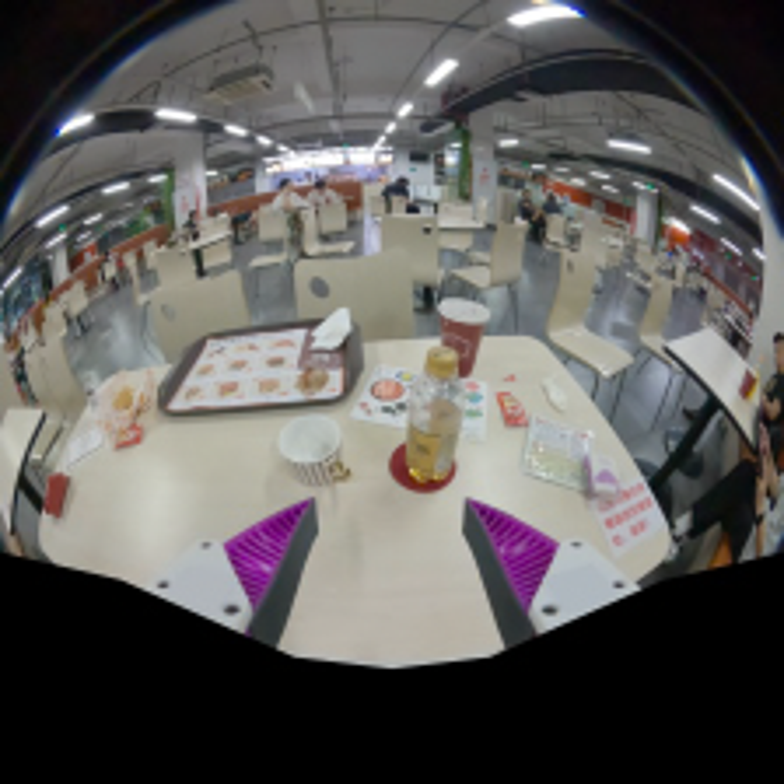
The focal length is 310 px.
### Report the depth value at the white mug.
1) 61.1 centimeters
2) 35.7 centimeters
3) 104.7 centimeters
2)

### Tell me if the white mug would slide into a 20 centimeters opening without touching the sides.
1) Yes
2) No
1)

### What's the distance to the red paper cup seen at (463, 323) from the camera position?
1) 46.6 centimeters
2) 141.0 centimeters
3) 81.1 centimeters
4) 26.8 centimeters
1)

